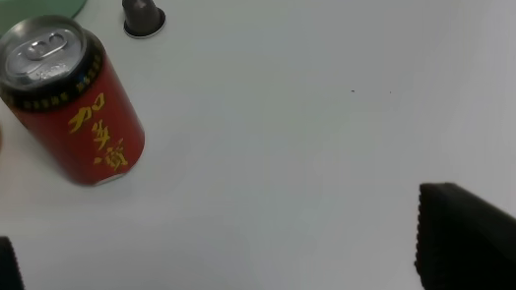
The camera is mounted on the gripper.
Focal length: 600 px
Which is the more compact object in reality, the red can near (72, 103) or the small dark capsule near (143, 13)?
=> small dark capsule
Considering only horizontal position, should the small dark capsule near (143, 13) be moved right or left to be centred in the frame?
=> right
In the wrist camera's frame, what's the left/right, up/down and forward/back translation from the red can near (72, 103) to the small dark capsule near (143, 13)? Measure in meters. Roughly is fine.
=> 0.02 right, 0.08 up, 0.14 forward
